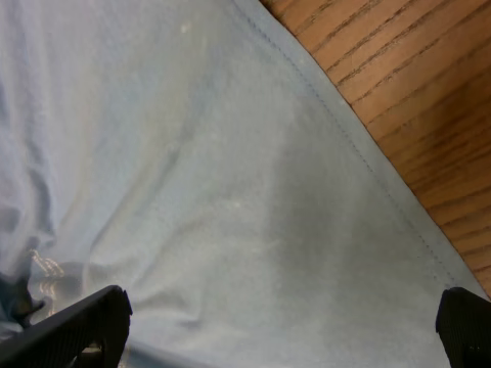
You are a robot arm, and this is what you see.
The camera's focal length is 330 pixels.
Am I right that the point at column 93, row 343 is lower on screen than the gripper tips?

yes

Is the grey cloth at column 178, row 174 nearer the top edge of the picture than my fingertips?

yes

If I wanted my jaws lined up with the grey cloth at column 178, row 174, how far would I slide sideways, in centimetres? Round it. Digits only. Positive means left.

6

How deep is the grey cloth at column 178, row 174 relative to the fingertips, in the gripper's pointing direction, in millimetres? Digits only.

109

